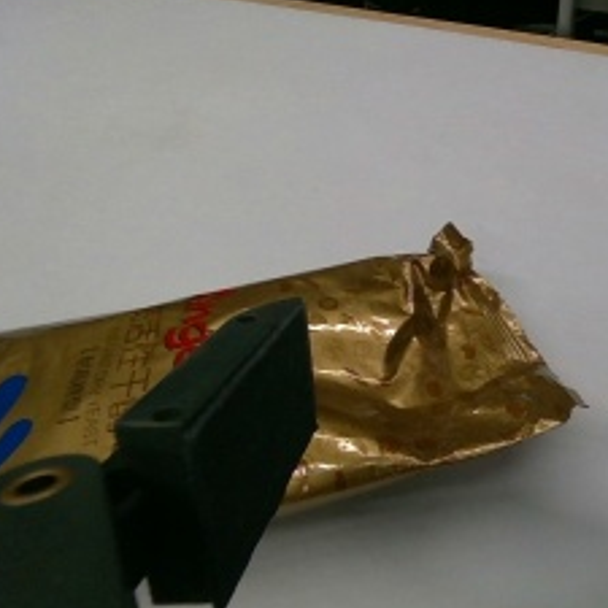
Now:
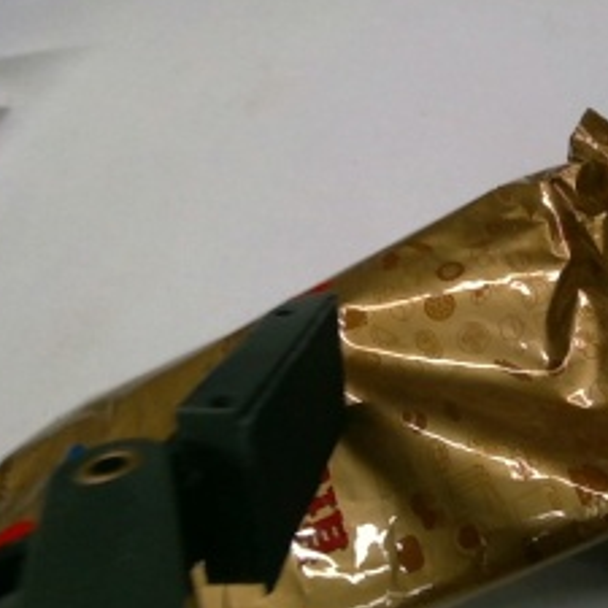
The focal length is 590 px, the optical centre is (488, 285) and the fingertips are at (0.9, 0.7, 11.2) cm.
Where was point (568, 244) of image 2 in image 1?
[414, 305]
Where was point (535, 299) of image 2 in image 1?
[383, 335]
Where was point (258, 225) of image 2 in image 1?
[147, 237]
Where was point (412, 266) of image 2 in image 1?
[301, 294]
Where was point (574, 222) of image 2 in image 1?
[421, 293]
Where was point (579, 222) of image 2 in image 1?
[425, 294]
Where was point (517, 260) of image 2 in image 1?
[377, 307]
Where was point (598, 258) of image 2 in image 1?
[432, 320]
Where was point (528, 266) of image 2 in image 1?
[383, 312]
